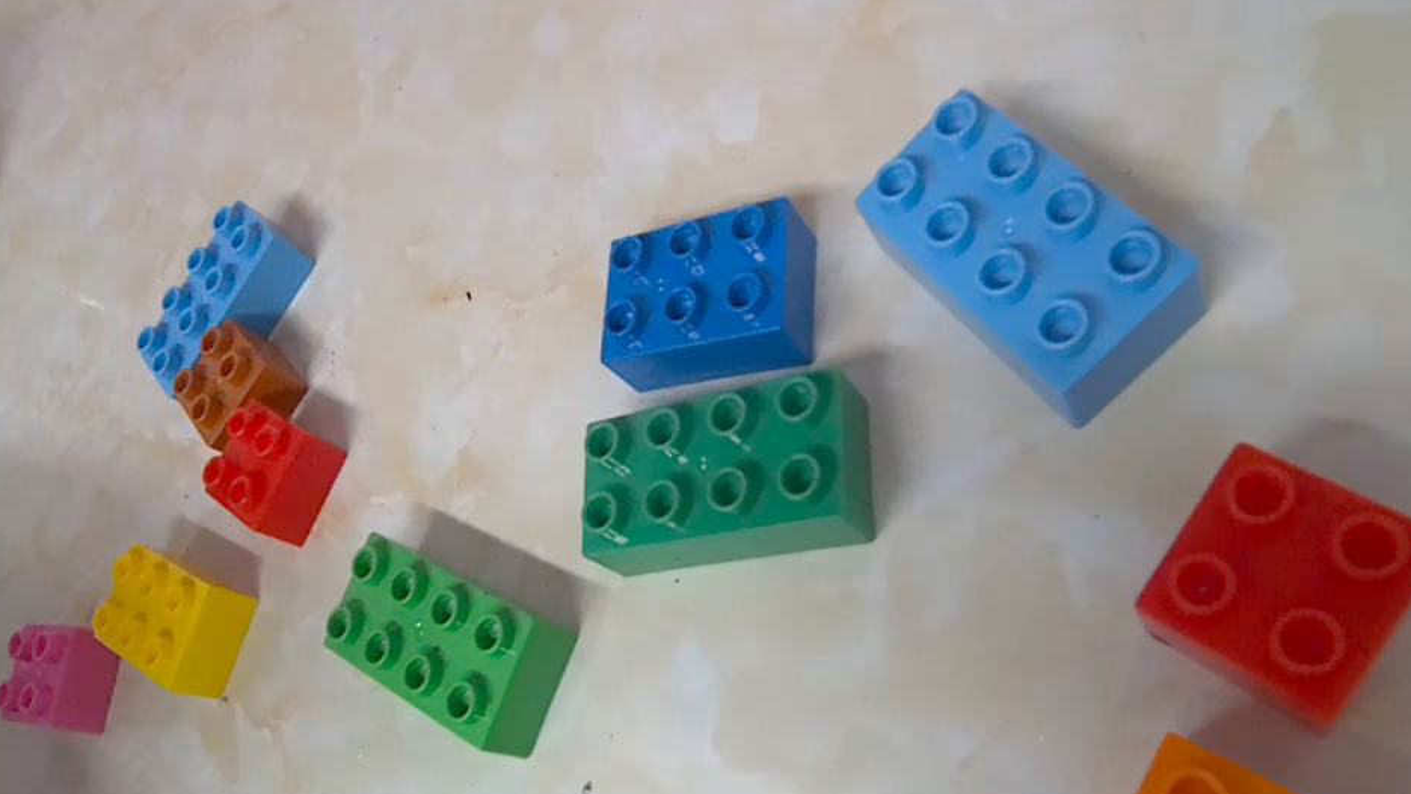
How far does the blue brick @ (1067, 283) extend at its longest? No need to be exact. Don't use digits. seventy-one millimetres
